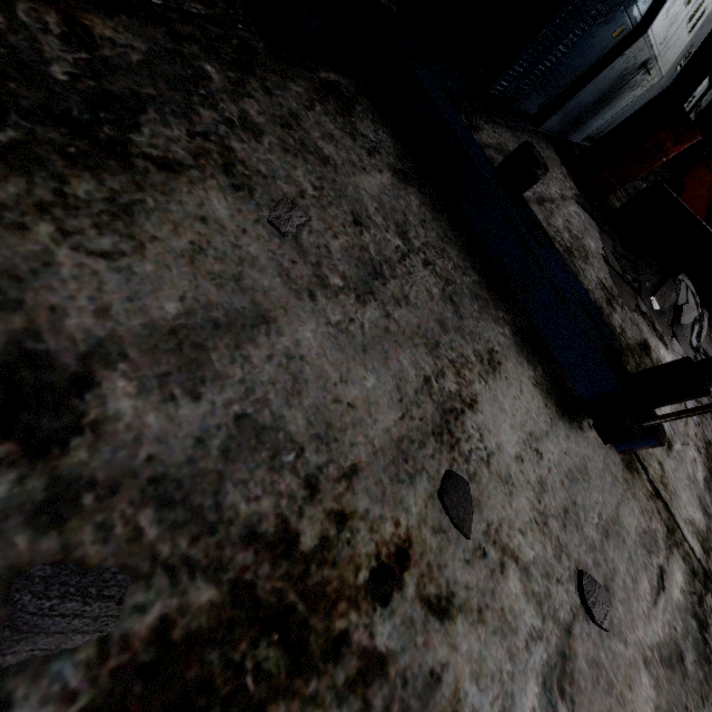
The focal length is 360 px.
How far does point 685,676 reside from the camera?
1596mm

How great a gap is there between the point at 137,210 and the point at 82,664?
932mm

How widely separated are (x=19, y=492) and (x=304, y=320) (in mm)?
717

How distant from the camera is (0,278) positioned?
0.69 m

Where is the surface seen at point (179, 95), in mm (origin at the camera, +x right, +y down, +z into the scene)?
(-558, -826, 1127)

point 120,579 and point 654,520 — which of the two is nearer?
point 120,579

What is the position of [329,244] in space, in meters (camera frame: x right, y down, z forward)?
(-0.09, -0.40, 1.28)

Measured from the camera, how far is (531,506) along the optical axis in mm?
1397

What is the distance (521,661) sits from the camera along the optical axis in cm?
109

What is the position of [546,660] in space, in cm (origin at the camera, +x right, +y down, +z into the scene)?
(62, 98, 115)

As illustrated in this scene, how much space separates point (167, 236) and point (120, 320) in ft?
0.90

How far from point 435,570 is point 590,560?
0.92 metres

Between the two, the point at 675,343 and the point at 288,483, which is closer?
the point at 288,483

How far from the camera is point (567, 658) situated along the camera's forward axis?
1.21 m

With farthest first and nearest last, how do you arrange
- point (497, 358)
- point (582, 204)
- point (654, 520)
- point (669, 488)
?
1. point (582, 204)
2. point (669, 488)
3. point (654, 520)
4. point (497, 358)

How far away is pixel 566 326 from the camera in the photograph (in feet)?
5.46

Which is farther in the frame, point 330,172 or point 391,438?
point 330,172

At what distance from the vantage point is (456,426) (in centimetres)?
131

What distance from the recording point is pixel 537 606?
3.99 ft

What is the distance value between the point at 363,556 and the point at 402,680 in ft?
0.94

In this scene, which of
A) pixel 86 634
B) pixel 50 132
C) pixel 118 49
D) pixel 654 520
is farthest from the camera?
pixel 654 520

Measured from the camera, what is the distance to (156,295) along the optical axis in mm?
853

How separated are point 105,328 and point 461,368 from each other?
120 centimetres
